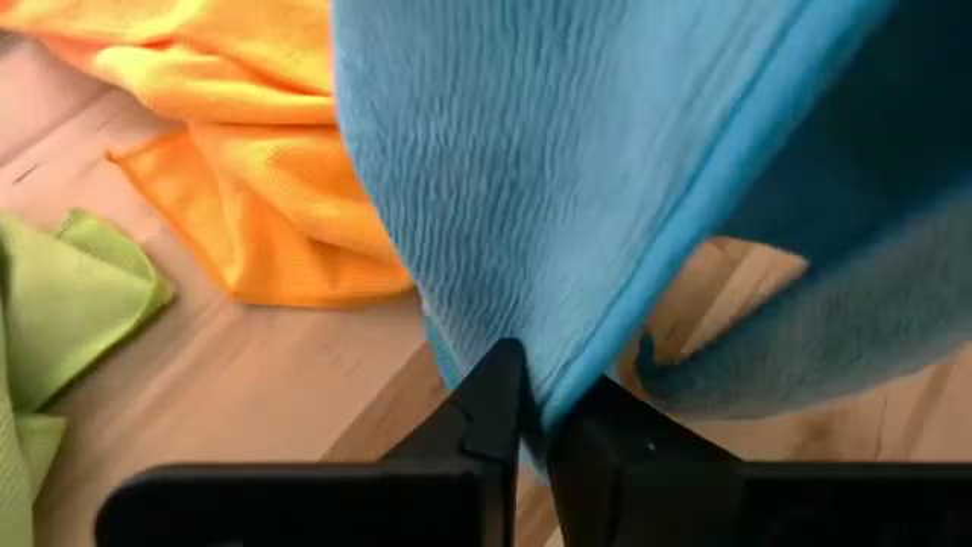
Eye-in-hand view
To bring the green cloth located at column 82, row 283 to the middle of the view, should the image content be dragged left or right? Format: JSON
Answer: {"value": "right"}
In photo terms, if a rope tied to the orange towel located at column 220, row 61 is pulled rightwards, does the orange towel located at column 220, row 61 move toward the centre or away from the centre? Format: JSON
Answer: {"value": "toward the centre"}
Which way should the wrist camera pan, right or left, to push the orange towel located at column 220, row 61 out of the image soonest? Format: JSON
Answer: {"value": "right"}
